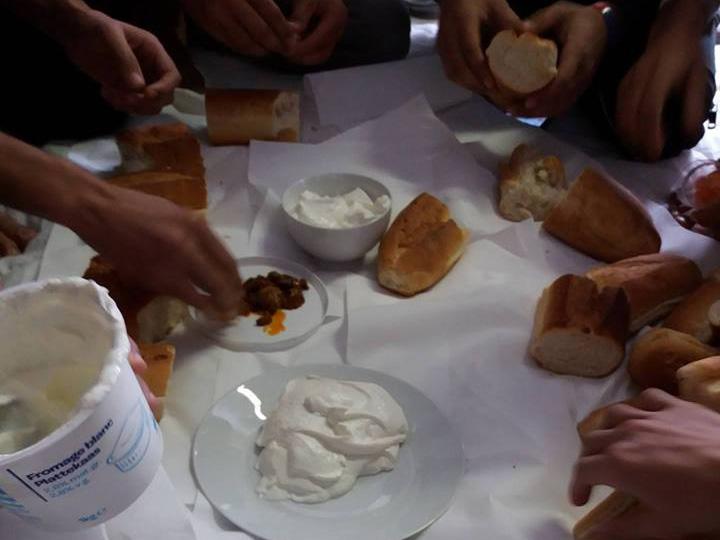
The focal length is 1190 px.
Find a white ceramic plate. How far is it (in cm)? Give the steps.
Pixel: (349, 511)
Opposite edges: (193, 457), (461, 477)
Apparent size = sqrt((461 - 193)^2 + (477 - 457)^2) = 269 px
True size ≈ 26.1 cm
Depth = focal length * true size / apparent size = 1190 * 26.1 / 269 = 115.5 cm
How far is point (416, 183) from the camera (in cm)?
155.1
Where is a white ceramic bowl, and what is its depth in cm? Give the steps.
Pixel: (335, 237)
Opposite edges: (283, 208), (386, 227)
Apparent size = sqrt((386 - 283)^2 + (227 - 208)^2) = 105 px
True size ≈ 12.3 cm
Depth = focal length * true size / apparent size = 1190 * 12.3 / 105 = 139.4 cm
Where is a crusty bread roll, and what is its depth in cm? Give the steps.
Pixel: (650, 283)
Opposite edges: (587, 276), (701, 281)
Apparent size = sqrt((701 - 587)^2 + (281 - 276)^2) = 114 px
True size ≈ 12.7 cm
Depth = focal length * true size / apparent size = 1190 * 12.7 / 114 = 132.6 cm
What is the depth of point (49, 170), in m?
1.167
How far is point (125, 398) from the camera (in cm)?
93.4
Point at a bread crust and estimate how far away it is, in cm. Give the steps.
Pixel: (603, 220)
Opposite edges: (559, 203), (660, 243)
Apparent size = sqrt((660 - 559)^2 + (243 - 203)^2) = 109 px
True size ≈ 13.0 cm
Depth = focal length * true size / apparent size = 1190 * 13.0 / 109 = 141.9 cm
